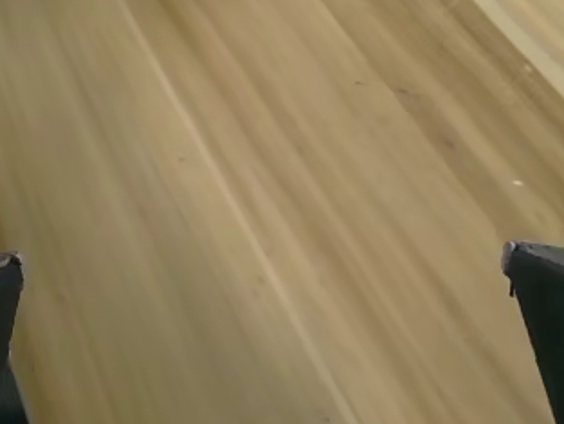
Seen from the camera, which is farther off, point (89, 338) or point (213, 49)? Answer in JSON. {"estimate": "point (213, 49)"}
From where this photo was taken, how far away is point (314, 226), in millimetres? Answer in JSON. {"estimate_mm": 303}
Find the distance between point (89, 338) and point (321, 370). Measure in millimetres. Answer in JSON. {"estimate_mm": 94}
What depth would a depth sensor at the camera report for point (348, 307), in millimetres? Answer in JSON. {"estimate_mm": 285}
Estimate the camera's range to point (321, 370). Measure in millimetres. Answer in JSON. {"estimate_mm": 272}
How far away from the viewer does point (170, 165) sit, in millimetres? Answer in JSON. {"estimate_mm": 316}
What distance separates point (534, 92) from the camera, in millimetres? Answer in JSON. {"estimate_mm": 326}
